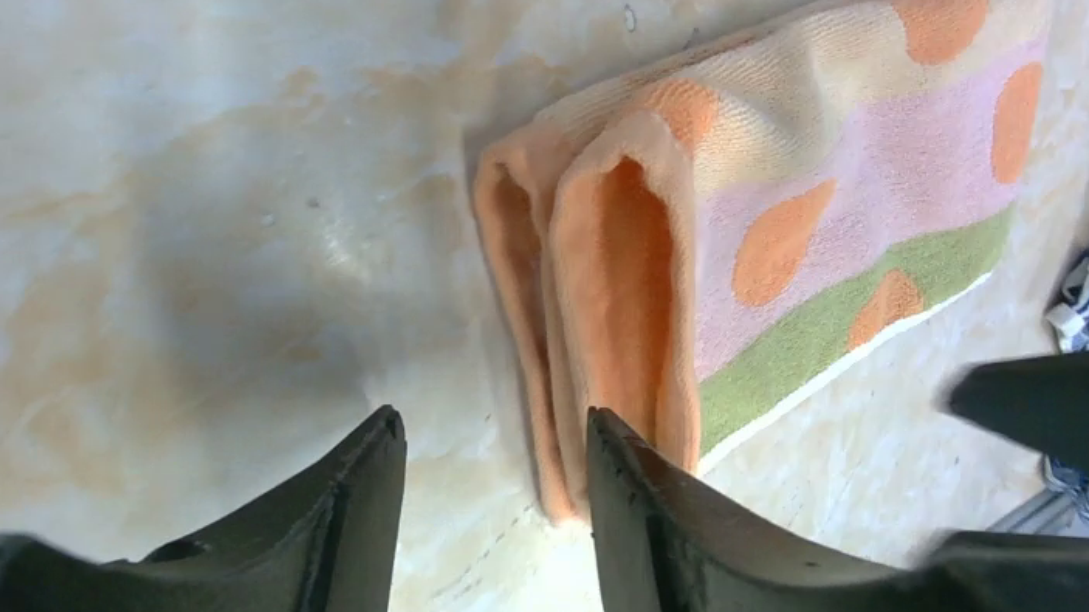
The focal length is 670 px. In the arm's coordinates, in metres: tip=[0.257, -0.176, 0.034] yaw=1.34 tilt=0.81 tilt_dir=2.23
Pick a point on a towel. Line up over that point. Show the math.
Towel: pixel (741, 209)
Spot straight below the gripper: (443, 393)
Offset right in the image: about 0.077 m
Offset up in the image: about 0.044 m
Image right, in the arm's axes = (cos(yaw), sin(yaw)) = (cos(1.34), sin(1.34)) = (0.229, 0.973)
Image up, in the arm's axes = (-sin(yaw), cos(yaw)) = (-0.973, 0.229)
Move = offset right * image right + offset up * image up = 0.077 * (0.229, 0.973) + 0.044 * (-0.973, 0.229) = (-0.025, 0.085) m
Goal = tip + move = (0.257, -0.176) + (-0.025, 0.085) = (0.232, -0.091) m
Distance to move = sqrt((-0.025)^2 + 0.085^2) = 0.089 m
Lined up already (within 0.02 m)? 0.089 >= 0.02, so no
